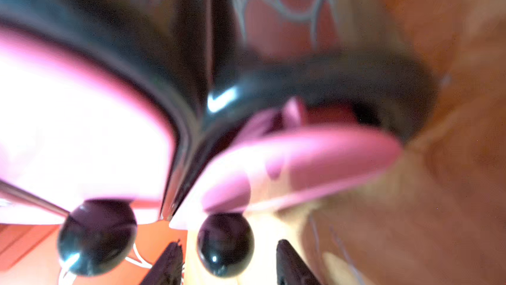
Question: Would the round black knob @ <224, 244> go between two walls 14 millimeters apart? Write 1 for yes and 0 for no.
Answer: 0

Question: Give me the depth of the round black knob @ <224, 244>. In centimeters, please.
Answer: About 8.0 centimeters

